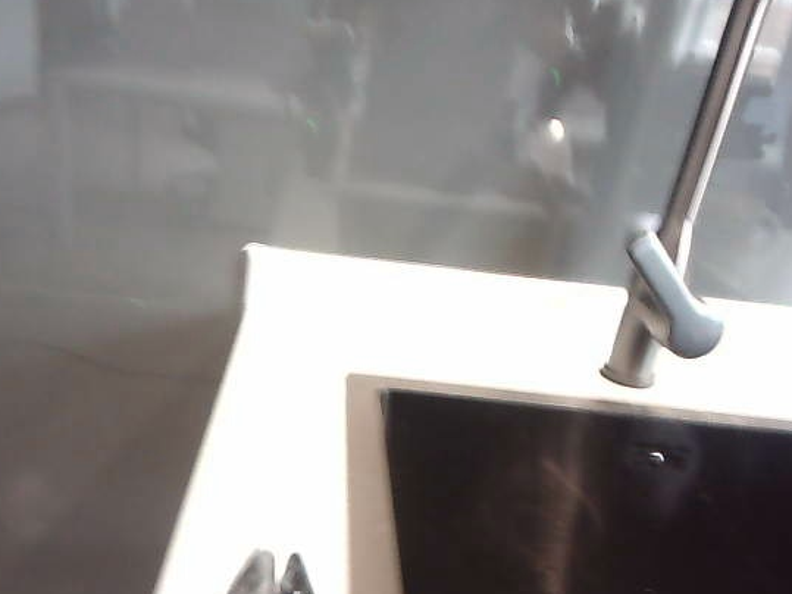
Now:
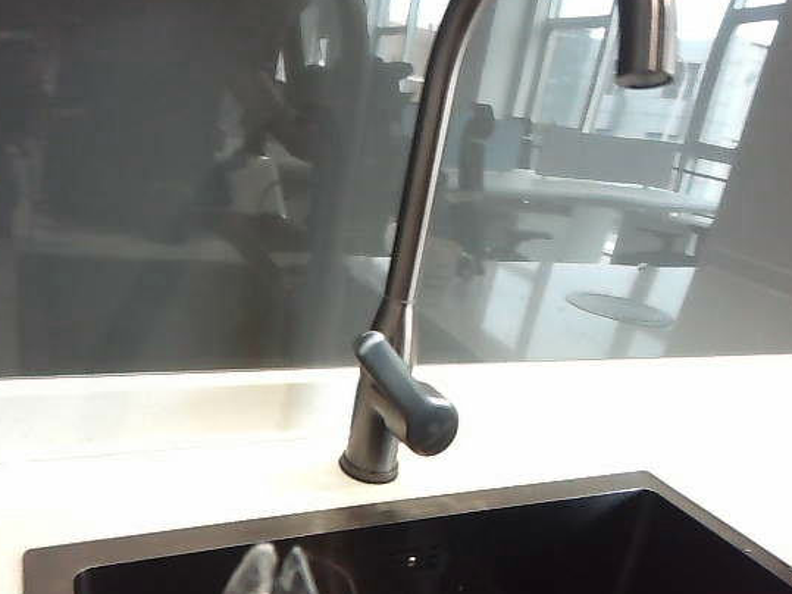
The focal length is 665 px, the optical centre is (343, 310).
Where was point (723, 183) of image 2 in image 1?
out of view
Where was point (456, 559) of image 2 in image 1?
[704, 467]
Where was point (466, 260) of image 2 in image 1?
[764, 198]
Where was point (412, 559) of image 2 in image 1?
[656, 455]
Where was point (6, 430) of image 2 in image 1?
[332, 294]
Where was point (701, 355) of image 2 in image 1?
out of view
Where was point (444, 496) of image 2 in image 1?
[702, 410]
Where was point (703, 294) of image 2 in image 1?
out of view
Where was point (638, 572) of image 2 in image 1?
out of view
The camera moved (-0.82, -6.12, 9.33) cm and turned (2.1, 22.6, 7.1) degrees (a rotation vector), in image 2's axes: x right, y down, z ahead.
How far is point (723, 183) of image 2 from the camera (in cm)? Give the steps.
Same point in image 1: out of view, so can't triangulate
Estimated depth ~ 71.5 cm
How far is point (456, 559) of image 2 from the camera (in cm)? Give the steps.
Same point in image 1: (704, 467)
Lens distortion: small
With the camera's turn undone = (704, 467) rotated by (-2.1, -22.6, -7.1) degrees = (429, 447)
Disparity in y = 447 - 559 = -112 px
Pixels from centre = 447 - 310 = 137 px
Depth = (focal length * move down - pixels from centre * move ahead) / disparity = (665 * (-6.12) - 137 * 9.33) / (-112) = (-4069.8 - 1278.21) / (-112) = -5348.01 / (-112) = 47.8 cm
